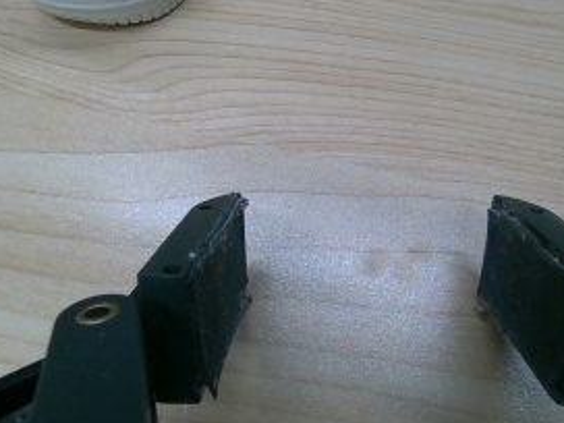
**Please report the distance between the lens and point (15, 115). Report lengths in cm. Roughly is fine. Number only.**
14

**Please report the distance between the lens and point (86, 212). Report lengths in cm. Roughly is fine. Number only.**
12

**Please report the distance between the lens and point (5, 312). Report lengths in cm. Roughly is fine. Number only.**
11

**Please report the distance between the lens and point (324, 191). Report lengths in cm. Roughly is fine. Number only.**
12

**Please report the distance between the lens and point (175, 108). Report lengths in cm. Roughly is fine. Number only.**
14

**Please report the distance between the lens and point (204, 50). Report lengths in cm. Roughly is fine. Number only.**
15

